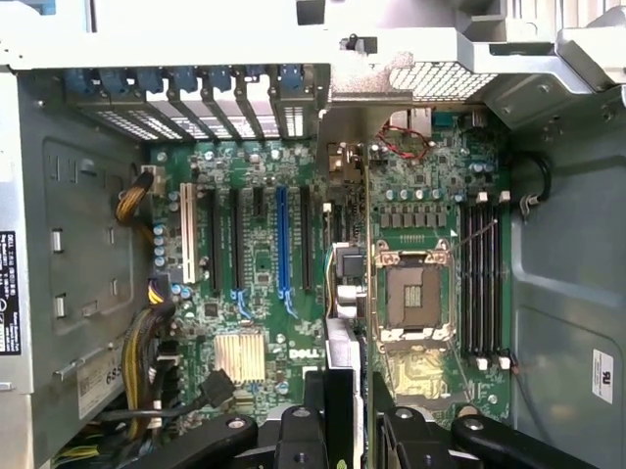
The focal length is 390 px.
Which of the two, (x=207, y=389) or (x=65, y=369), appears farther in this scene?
(x=207, y=389)

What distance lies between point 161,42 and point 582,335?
316mm

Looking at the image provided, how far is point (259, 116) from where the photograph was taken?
27.1 centimetres

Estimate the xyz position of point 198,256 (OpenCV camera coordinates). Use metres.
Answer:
(-0.102, 0.019, 0.344)

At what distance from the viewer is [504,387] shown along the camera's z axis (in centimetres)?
35.3

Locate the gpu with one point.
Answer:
[359, 244]

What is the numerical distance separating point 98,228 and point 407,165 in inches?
9.99

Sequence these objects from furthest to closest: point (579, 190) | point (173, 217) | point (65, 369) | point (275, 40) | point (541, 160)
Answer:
point (173, 217) > point (541, 160) > point (579, 190) > point (65, 369) > point (275, 40)

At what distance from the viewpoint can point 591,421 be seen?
0.252 metres

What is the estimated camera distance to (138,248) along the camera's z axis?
325 mm

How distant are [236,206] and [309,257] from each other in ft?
0.257

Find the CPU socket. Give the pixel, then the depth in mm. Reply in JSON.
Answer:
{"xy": [409, 298], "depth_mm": 348}

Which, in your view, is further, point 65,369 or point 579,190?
point 579,190

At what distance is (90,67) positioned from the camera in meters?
0.190

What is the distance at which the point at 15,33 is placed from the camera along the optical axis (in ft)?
0.616

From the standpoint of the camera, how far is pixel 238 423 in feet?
0.306

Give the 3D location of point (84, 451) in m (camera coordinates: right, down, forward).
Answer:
(-0.168, 0.160, 0.279)

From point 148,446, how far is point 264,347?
11.9cm

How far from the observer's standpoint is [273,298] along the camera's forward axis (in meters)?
0.346
